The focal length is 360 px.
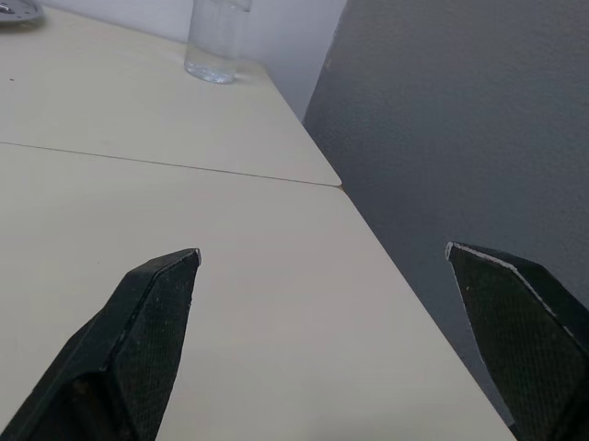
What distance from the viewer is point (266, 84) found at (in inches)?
21.66

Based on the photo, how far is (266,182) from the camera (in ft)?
1.02

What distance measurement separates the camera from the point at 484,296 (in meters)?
0.08

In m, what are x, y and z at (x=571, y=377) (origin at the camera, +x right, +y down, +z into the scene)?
(0.047, 0.027, 0.060)

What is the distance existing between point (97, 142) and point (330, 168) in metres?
0.22

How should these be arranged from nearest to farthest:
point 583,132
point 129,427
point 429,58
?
point 129,427 < point 583,132 < point 429,58

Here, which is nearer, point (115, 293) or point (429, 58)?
point (115, 293)

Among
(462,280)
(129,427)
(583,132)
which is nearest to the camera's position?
(129,427)

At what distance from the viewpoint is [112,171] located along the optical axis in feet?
0.84

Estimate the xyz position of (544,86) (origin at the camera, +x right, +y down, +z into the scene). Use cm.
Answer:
(24.1, -13.0, 34.0)

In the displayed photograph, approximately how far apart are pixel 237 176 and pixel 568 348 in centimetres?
26.7

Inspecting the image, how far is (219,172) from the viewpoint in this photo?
30.0 cm

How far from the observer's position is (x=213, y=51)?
44.6 centimetres

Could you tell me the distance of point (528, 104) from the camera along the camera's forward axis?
0.35 metres

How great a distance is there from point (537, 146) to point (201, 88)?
0.39m

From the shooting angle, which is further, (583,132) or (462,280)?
(583,132)

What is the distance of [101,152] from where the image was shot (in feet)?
0.89

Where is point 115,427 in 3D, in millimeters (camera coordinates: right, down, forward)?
(-31, 36, 61)

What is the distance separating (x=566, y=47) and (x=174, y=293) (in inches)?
16.12

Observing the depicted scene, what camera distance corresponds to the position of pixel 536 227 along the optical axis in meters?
0.34

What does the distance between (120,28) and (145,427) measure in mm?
612

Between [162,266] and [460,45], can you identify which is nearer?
[162,266]

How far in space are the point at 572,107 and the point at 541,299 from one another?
34.5 centimetres
